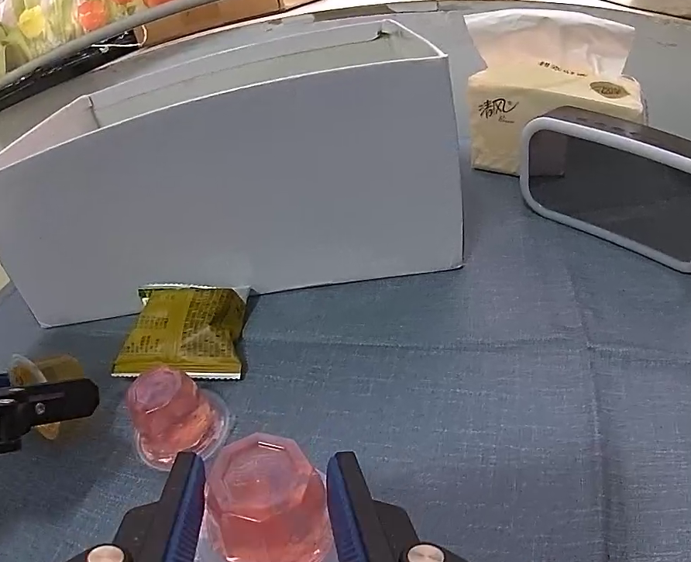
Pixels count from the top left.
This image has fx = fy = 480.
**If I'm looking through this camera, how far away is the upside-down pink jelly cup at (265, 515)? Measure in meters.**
approximately 0.100 m

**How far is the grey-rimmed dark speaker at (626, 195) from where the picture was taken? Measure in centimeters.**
approximately 25.0 cm

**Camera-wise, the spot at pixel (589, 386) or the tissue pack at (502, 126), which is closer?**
the spot at pixel (589, 386)

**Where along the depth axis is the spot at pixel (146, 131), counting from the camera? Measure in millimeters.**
approximately 213 mm

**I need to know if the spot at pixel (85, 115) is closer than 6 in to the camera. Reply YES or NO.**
NO

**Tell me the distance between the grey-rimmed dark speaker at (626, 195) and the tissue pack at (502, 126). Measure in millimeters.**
approximately 117 mm

